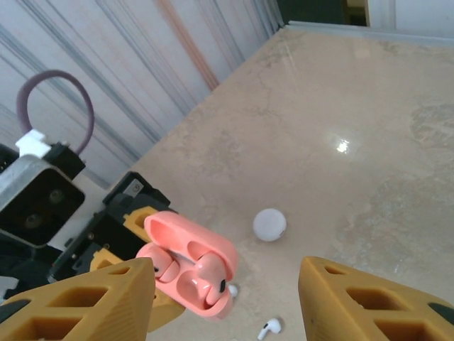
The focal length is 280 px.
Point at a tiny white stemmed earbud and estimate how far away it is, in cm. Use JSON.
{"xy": [273, 325], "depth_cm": 33.2}
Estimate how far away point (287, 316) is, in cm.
34.1
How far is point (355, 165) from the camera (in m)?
0.418
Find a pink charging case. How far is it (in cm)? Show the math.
Location: (177, 234)
Endpoints: (171, 297), (206, 228)
Span in pixels = √((206 − 171)² + (297 − 228)²) = 77 px
Real span ≈ 4.0 cm
Depth = focal length × real span / span in pixels = 280 × 4.0 / 77 = 14.5 cm
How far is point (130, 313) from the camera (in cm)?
7.4
